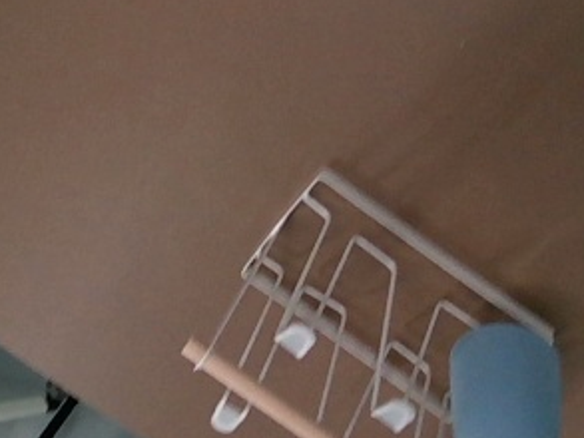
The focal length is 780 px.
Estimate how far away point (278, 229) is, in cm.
64.2
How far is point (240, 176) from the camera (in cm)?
62.9
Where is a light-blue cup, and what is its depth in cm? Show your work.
Position in the image: (503, 415)
Endpoints: (451, 417), (561, 417)
Size in the image = 561 − 451 = 110 px
Actual size ≈ 7.3 cm
Depth = focal length × actual size / size in the image = 780 × 7.3 / 110 = 51.8 cm
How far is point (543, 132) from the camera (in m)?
0.53
